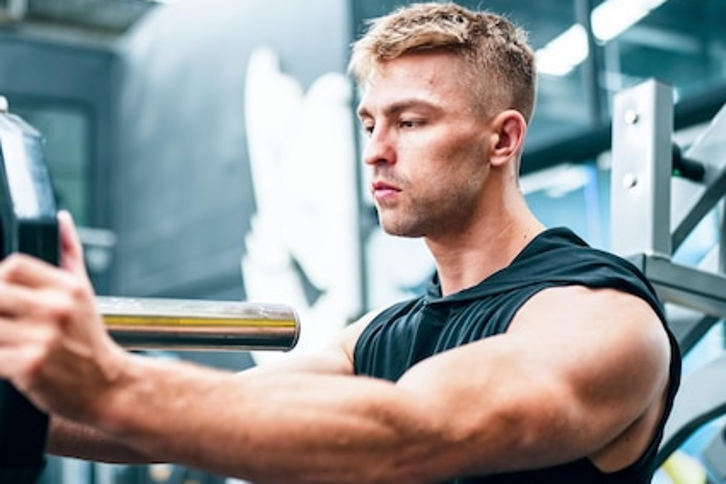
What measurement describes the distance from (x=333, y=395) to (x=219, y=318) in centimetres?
23

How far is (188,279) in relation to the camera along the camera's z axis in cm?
788

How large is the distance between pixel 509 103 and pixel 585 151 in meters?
3.45

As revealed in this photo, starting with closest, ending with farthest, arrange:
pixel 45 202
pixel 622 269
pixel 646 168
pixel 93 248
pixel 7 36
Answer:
pixel 45 202 → pixel 622 269 → pixel 646 168 → pixel 93 248 → pixel 7 36

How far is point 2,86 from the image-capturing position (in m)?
8.76

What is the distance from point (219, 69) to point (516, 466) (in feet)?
23.0

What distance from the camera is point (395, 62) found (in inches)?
55.0

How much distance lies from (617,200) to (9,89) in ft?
26.6

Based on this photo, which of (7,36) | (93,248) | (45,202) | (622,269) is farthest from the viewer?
(7,36)

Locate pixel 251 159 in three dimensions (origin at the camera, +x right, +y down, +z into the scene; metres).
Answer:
(-0.78, -0.57, 6.97)

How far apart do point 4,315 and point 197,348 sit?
12.4 inches

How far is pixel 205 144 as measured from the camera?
775cm

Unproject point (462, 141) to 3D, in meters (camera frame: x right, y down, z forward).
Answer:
(0.14, -0.14, 1.40)

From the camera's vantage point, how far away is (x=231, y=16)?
24.7ft

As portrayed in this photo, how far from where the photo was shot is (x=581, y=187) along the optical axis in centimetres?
802

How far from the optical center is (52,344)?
0.71m

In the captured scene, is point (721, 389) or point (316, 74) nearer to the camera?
point (721, 389)

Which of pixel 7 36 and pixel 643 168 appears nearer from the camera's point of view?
pixel 643 168

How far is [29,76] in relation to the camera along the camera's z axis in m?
8.94

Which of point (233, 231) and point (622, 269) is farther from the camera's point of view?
point (233, 231)

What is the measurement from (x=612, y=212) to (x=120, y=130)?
8219 millimetres

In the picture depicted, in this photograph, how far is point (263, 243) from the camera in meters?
6.69

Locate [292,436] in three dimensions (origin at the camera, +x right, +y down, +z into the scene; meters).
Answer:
(-0.06, 0.16, 0.81)
